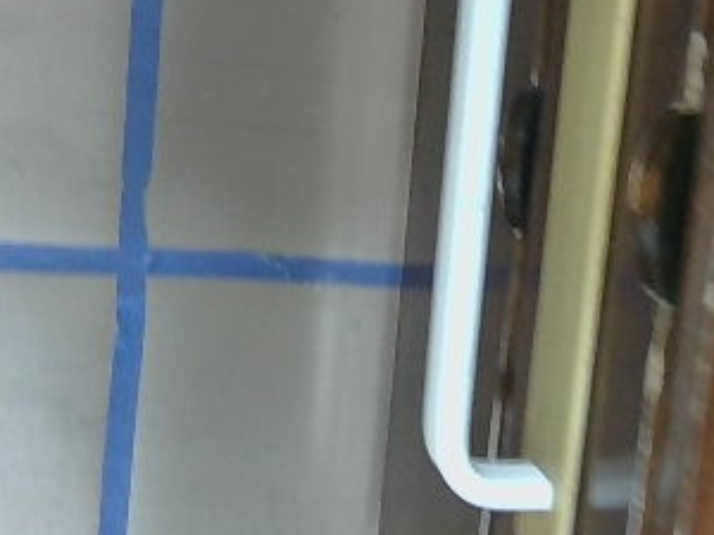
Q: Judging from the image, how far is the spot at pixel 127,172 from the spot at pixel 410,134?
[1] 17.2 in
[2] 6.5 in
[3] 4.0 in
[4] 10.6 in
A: 3
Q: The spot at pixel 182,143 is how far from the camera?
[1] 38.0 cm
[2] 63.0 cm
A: 1
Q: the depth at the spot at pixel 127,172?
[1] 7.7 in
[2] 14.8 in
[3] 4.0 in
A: 2
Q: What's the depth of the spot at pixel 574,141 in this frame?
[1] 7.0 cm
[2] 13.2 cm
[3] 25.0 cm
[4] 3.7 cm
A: 3
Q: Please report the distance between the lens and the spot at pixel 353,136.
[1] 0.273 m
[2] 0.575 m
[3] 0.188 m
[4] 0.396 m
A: 4
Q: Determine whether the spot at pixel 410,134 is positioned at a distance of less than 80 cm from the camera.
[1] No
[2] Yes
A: 2
